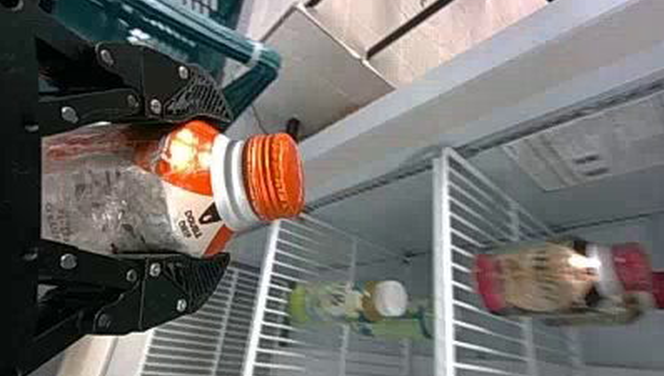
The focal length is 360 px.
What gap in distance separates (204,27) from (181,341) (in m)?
0.924

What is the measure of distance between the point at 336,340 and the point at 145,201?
2.278 ft

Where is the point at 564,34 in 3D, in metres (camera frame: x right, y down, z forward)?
(0.169, -0.111, 0.254)

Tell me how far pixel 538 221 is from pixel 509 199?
0.086 m

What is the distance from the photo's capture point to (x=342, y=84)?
1395 millimetres

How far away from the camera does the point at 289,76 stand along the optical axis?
138.0cm

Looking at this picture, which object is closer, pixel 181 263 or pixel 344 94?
pixel 181 263

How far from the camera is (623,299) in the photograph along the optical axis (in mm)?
354

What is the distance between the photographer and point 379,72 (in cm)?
134.0

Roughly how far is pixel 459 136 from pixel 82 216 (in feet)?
1.084

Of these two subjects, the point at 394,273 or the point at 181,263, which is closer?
the point at 181,263

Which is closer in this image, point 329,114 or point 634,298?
point 634,298

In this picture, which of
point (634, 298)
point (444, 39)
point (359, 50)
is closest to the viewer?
point (634, 298)

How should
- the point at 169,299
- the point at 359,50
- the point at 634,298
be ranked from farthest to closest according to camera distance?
1. the point at 359,50
2. the point at 634,298
3. the point at 169,299

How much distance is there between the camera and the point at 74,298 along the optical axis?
0.114m

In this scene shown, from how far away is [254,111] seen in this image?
1.552 m

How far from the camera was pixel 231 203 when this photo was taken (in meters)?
0.155

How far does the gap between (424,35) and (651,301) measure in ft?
5.100

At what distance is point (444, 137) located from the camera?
0.379 metres

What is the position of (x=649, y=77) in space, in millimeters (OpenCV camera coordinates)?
(251, -87, 274)

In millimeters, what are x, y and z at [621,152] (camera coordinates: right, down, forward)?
(301, -36, 363)

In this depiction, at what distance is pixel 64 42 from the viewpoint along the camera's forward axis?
0.104 m

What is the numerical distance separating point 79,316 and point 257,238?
2.167ft
